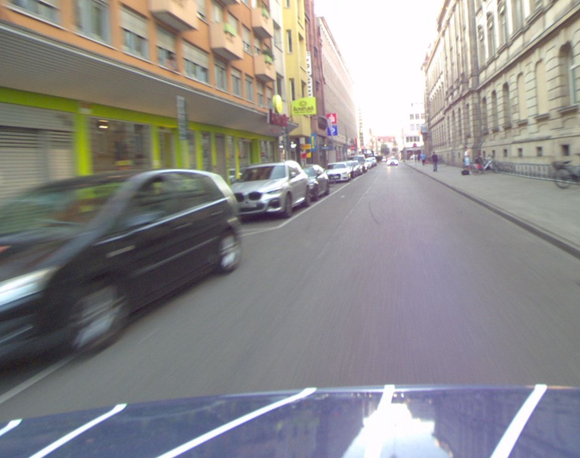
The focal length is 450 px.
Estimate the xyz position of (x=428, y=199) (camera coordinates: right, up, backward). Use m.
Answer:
(5.22, 1.07, -16.03)

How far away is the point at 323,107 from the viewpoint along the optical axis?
49.4 m

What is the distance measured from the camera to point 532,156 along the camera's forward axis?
821 inches

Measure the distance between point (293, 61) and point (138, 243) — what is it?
103 ft

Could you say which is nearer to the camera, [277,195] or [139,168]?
[277,195]

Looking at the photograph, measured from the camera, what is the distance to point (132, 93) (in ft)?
41.9

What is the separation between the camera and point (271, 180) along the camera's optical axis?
15.9 metres

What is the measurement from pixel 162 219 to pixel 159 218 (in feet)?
0.16

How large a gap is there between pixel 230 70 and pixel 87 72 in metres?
12.7

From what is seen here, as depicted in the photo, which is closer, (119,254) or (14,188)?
(119,254)

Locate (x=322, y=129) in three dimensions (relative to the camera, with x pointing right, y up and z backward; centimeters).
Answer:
(382, 1075, -4783)

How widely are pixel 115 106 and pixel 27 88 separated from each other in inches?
111

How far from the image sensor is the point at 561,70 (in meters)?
16.7

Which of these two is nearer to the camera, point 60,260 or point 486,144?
point 60,260

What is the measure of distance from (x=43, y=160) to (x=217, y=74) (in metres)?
11.4

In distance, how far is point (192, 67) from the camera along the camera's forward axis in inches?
745

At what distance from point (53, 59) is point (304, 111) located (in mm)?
21029

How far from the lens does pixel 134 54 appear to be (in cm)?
1501

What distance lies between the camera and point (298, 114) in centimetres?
2953

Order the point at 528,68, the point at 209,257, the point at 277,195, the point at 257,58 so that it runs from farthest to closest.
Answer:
the point at 257,58 > the point at 528,68 > the point at 277,195 > the point at 209,257

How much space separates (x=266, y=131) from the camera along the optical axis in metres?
26.2

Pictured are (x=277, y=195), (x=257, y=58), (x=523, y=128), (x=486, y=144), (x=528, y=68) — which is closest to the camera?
(x=277, y=195)

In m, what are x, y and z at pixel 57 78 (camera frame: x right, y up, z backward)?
(-4.68, 3.20, -10.30)
